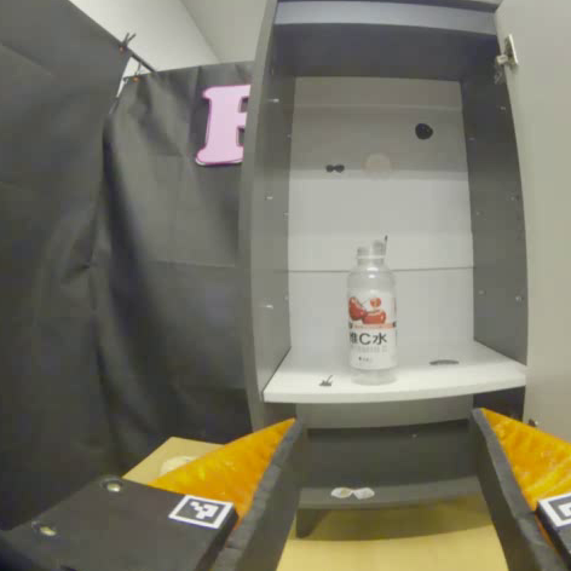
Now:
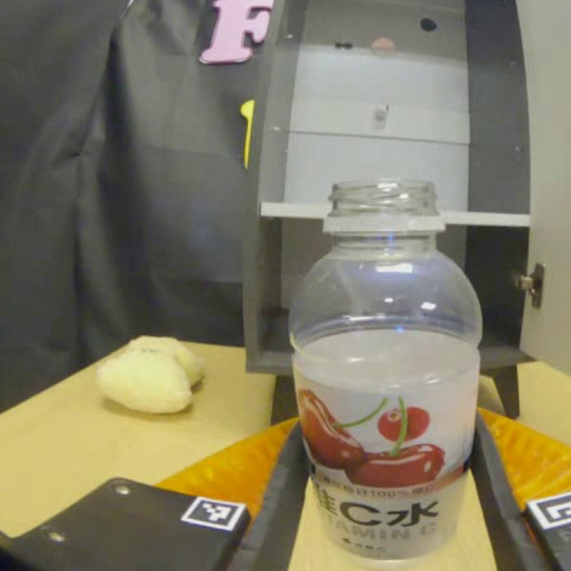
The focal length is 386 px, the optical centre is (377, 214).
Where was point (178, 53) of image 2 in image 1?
[173, 153]
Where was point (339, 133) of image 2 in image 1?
[339, 269]
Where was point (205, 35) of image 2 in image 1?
[198, 132]
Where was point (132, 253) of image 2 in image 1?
[153, 362]
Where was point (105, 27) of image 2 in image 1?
[96, 123]
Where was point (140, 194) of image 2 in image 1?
[154, 306]
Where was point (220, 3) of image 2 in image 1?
[210, 93]
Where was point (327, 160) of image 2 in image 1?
[328, 300]
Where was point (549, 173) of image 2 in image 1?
[549, 343]
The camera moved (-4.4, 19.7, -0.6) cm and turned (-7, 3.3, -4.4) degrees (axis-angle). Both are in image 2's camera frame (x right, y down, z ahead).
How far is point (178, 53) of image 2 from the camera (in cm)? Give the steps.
Same point in image 1: (173, 153)
Lens distortion: too large to triangulate
Estimated depth ≈ 107.2 cm
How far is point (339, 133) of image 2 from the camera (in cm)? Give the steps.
Same point in image 1: (339, 269)
Lens distortion: too large to triangulate
Estimated depth ≈ 71.9 cm
